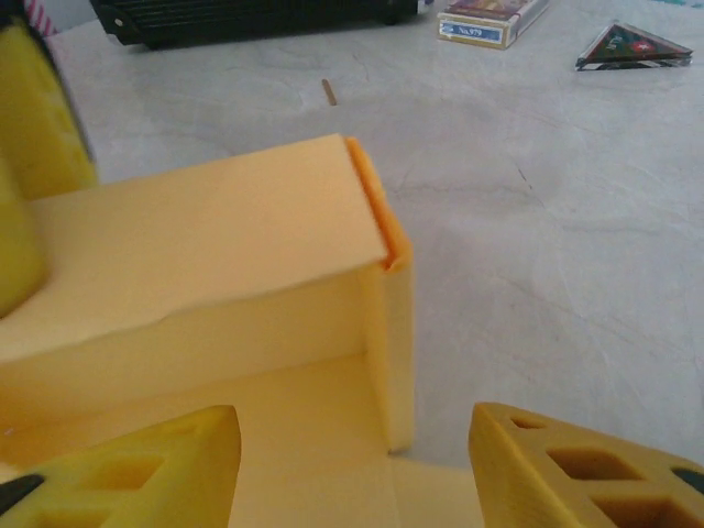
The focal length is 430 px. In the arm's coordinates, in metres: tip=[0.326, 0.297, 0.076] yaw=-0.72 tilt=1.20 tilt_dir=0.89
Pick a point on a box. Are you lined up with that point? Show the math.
Box: pixel (480, 22)
Going straight down, the gripper lands at: (371, 504)
Offset right in the picture ~ 0.096 m
Offset up in the picture ~ 0.320 m
Picture right, in the arm's axes = (cos(yaw), sin(yaw)) = (cos(-0.72), sin(-0.72)) = (0.752, -0.659)
Picture up, in the arm's axes = (-sin(yaw), cos(yaw)) = (0.659, 0.752)
Move = offset right * picture right + offset up * picture up = 0.096 * (0.752, -0.659) + 0.320 * (0.659, 0.752) = (0.283, 0.177) m
Goal = tip + move = (0.326, 0.297) + (0.283, 0.177) = (0.609, 0.474) m
Length of the move = sqrt(0.283**2 + 0.177**2) = 0.334 m
Lined up (within 0.02 m)? 0.334 >= 0.02, so no
